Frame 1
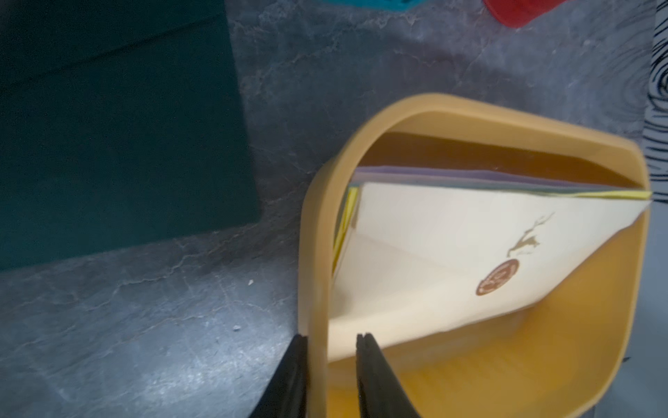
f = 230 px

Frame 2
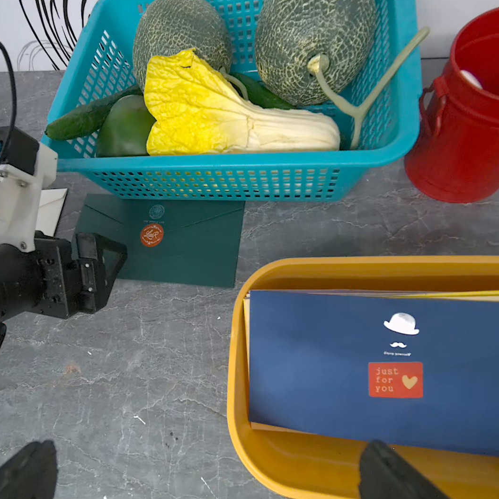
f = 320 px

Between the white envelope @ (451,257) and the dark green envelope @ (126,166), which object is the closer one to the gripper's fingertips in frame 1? white envelope
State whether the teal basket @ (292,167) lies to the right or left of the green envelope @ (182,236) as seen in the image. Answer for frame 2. right
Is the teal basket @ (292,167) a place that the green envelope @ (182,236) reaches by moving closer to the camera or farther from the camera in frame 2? closer
